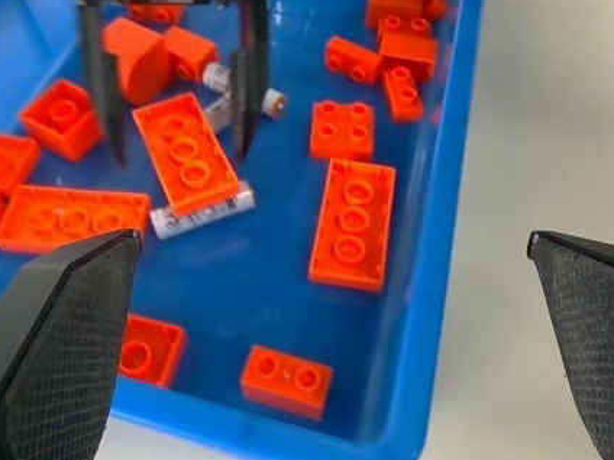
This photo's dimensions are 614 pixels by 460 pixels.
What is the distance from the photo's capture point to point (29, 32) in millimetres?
277

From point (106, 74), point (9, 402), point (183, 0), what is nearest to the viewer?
point (9, 402)

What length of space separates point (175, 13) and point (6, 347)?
29.2 centimetres

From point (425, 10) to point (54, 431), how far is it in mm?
310

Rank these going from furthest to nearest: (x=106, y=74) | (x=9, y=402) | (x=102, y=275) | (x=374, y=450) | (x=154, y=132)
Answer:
(x=154, y=132) → (x=106, y=74) → (x=374, y=450) → (x=102, y=275) → (x=9, y=402)

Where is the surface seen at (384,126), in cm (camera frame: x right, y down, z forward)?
(3.9, -5.2, 28.4)

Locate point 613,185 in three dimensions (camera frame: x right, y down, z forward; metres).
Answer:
(0.147, -0.021, 0.277)

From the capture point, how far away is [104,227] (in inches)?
9.49

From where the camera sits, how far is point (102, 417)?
81mm

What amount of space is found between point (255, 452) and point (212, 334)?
0.076 metres

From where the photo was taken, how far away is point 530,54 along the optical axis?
323mm

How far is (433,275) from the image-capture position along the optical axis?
0.593 ft

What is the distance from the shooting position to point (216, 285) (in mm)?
238

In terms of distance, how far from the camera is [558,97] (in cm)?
30.6

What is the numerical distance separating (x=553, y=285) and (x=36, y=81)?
0.278 m

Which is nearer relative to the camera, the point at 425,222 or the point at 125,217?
the point at 425,222

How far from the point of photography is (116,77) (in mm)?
228

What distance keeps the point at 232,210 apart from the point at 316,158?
51 mm

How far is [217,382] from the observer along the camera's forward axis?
216 millimetres

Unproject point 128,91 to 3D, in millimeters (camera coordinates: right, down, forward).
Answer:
(-87, -68, 273)

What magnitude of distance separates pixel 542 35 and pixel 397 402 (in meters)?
0.263

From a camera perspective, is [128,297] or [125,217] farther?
[125,217]

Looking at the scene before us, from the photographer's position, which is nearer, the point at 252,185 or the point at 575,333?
the point at 575,333
